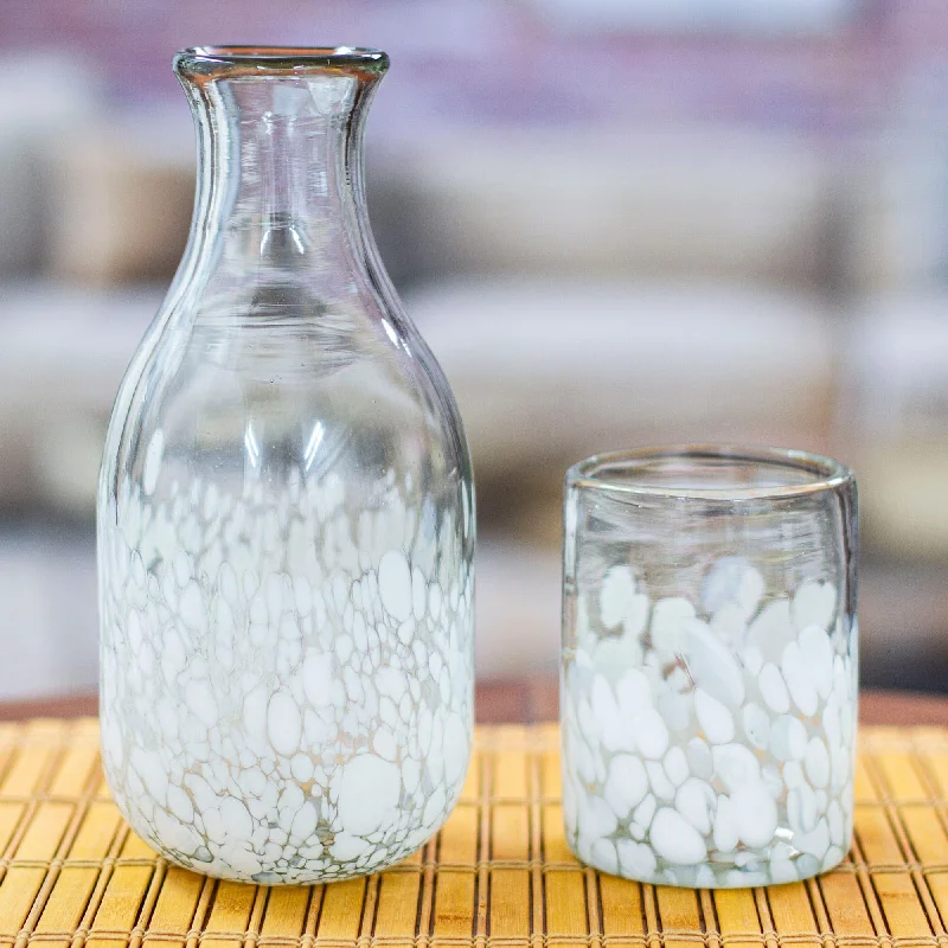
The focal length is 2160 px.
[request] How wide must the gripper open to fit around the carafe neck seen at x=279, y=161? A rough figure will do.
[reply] roughly 0.04m
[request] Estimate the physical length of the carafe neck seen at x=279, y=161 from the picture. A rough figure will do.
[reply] roughly 0.06m
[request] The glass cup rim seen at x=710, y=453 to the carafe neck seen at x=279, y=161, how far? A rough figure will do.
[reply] roughly 0.15m
